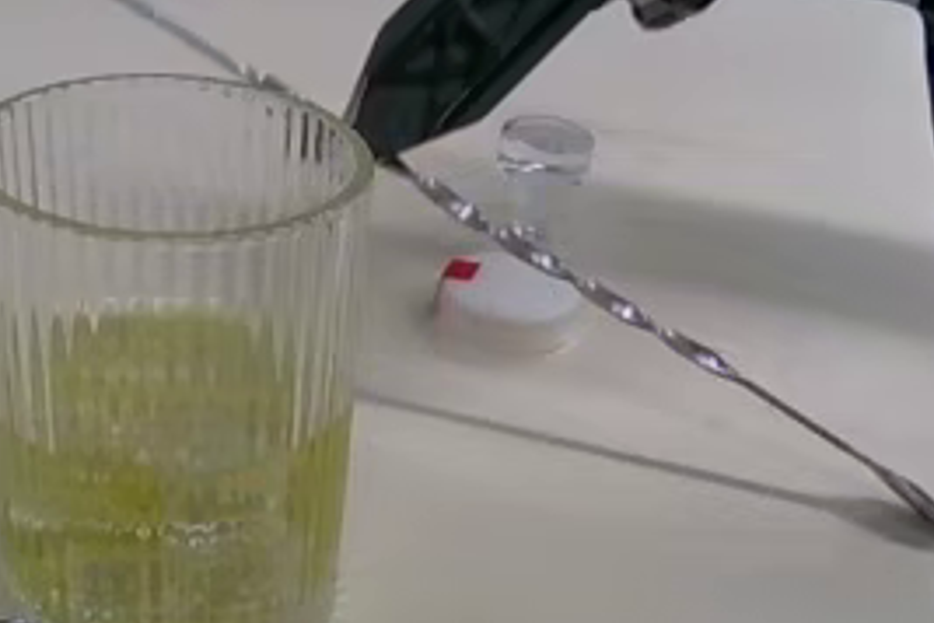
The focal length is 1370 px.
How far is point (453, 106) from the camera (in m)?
0.326
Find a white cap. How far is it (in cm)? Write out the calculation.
Pixel: (498, 302)
Opposite edges: (439, 284), (573, 322)
Apparent span = √((573 - 439)² + (322 - 284)²) = 139 px
Physical span ≈ 3.9 cm
Distance = focal length × physical span / apparent span = 1370 × 3.9 / 139 = 38.4 cm
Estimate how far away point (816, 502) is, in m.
0.336
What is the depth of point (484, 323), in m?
0.375
